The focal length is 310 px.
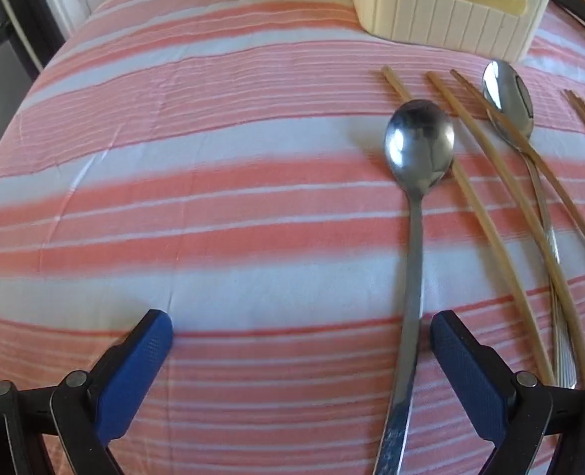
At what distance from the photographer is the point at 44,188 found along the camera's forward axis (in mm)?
150

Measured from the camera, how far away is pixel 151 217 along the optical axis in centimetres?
13.5

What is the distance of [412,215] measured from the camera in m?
0.128

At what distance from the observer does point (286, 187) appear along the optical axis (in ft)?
0.453

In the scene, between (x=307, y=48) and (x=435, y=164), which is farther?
(x=307, y=48)

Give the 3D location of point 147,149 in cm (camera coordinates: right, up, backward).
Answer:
(-8.1, 4.8, -15.4)

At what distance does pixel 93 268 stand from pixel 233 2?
0.270 meters

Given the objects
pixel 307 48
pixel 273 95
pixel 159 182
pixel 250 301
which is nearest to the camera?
pixel 250 301

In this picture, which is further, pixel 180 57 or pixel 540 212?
pixel 180 57

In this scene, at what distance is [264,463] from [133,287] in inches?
3.48

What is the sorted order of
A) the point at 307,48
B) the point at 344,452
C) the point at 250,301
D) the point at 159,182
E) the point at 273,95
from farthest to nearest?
the point at 307,48 → the point at 273,95 → the point at 159,182 → the point at 250,301 → the point at 344,452

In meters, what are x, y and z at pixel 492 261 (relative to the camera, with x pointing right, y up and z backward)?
(0.089, -0.012, -0.117)

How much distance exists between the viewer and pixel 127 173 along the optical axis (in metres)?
0.148

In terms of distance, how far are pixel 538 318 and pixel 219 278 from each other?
0.142m

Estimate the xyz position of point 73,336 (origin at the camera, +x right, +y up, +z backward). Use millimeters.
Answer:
(-100, -47, -110)

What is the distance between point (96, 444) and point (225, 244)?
0.094m

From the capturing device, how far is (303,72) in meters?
0.175

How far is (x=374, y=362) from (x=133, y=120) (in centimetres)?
18.7

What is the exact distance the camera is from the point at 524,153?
0.139m

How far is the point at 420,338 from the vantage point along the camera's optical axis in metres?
0.107

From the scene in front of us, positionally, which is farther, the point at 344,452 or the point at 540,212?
the point at 540,212

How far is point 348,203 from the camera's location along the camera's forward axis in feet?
0.436

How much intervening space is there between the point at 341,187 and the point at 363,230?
0.023 meters
